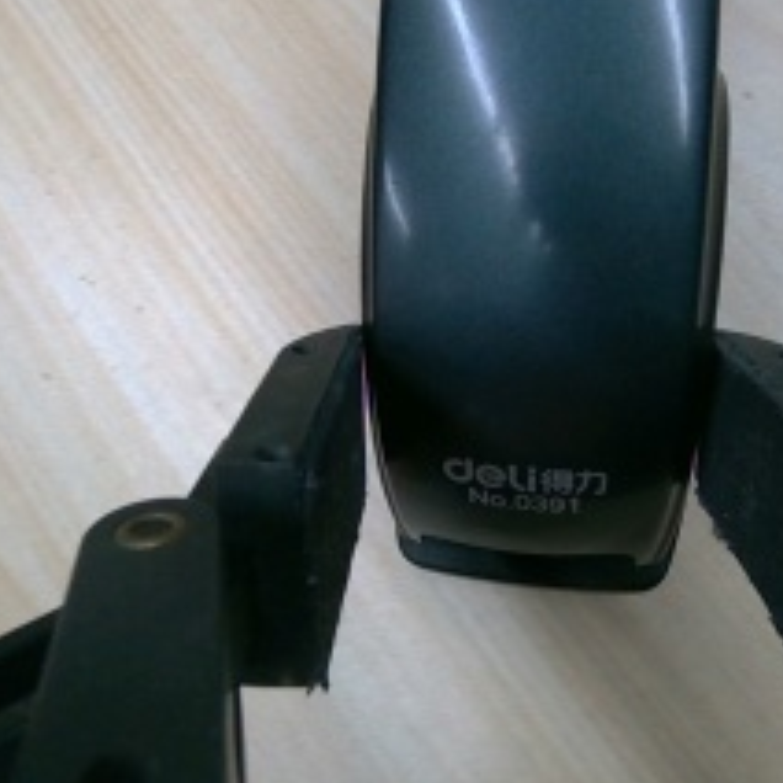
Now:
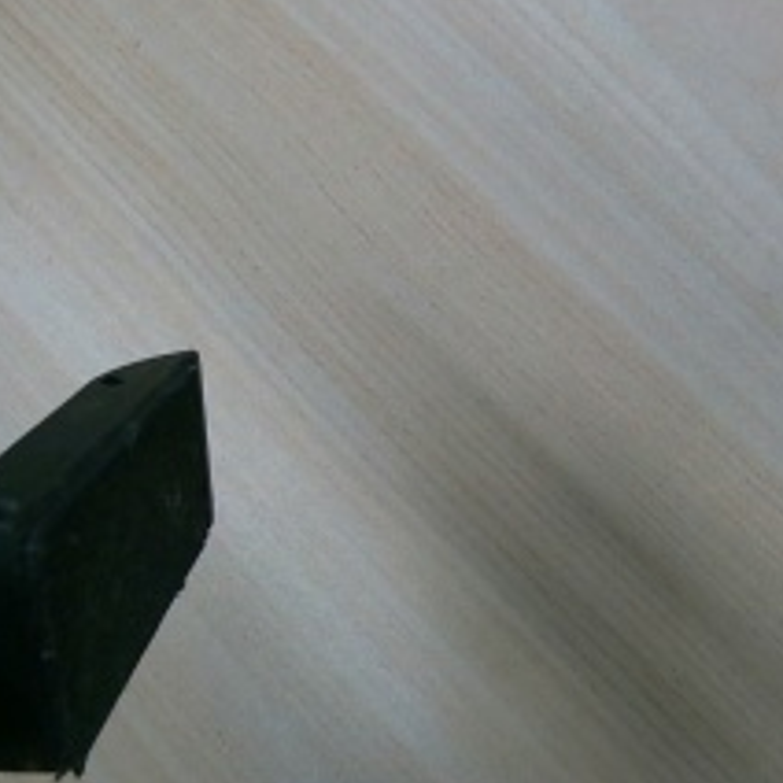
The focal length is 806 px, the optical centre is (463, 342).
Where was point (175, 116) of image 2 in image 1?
hidden
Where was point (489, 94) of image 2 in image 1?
hidden
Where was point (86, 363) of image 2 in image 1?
hidden
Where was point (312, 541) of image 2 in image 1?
out of view
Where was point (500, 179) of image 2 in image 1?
hidden
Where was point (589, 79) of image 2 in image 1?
out of view
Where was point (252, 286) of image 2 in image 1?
hidden
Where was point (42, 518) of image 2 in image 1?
on the gripper
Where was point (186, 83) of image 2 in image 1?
hidden
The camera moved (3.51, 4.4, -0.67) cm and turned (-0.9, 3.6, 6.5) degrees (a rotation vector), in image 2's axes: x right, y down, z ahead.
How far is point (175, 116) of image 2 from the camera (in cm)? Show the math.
In image 1: hidden, so can't triangulate
Depth ≈ 16.2 cm
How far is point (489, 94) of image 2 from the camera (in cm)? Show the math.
In image 1: hidden, so can't triangulate
Depth ≈ 15.7 cm
